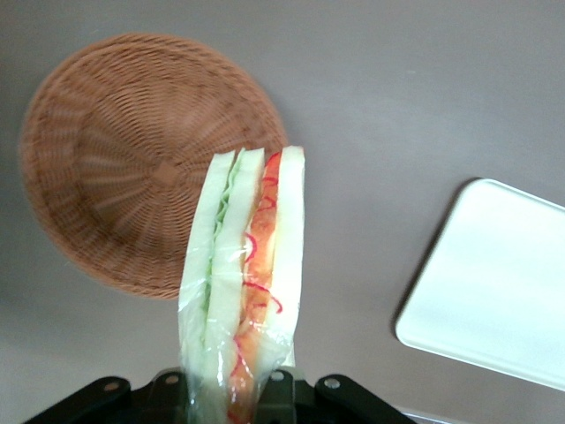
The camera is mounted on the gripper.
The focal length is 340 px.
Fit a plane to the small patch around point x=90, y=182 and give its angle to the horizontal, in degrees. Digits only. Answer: 8
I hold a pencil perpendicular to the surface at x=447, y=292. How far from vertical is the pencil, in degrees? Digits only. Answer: 0
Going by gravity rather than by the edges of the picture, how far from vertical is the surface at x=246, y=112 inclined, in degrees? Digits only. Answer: 34
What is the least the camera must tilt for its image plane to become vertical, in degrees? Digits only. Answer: 76
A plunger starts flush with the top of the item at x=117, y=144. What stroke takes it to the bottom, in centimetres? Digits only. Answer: 4.5
